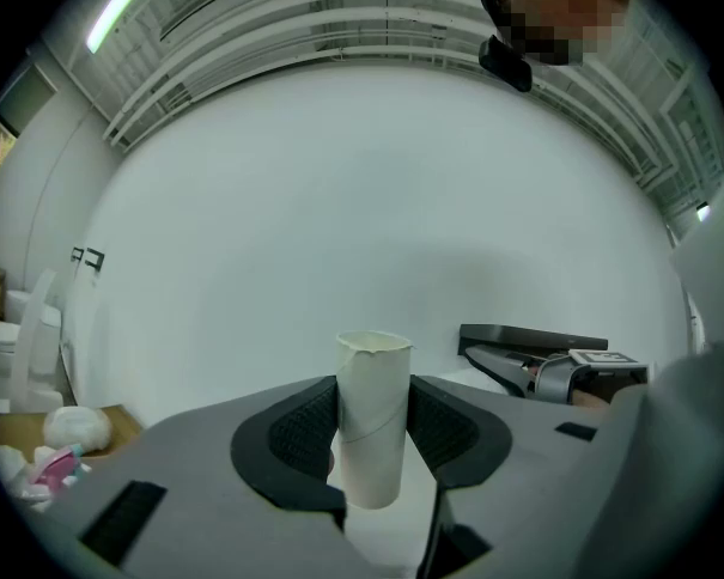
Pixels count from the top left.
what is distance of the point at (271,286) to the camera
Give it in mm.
about 324 mm
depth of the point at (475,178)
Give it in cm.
about 37 cm
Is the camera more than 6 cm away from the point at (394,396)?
yes
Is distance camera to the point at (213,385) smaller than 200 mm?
no
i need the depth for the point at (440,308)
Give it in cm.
about 29 cm
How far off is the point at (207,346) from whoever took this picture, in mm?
about 306 mm
